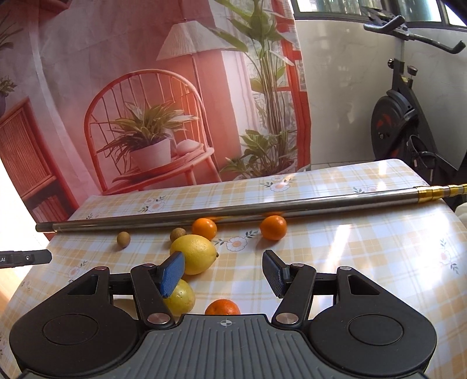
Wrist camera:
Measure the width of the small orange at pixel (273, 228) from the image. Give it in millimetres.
39 mm

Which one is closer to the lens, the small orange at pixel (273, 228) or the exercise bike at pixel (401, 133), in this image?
the small orange

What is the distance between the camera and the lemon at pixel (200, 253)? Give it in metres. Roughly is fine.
0.27 m

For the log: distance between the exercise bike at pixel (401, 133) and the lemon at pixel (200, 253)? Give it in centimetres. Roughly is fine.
108 cm

